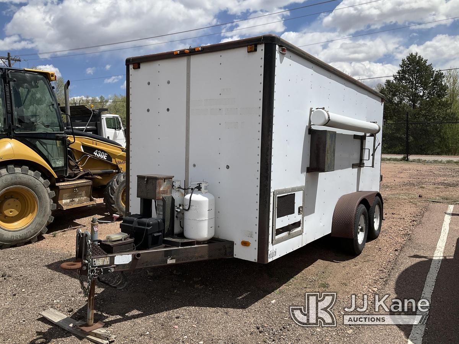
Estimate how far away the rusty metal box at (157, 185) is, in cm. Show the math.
Endpoints: (136, 187), (172, 187)
Actual span ≈ 37.8 cm
Span in pixels = 172 - 136 = 36 px
Focal length ≈ 370 px
Depth = focal length * actual span / span in pixels = 370 * 37.8 / 36 = 388.5 cm
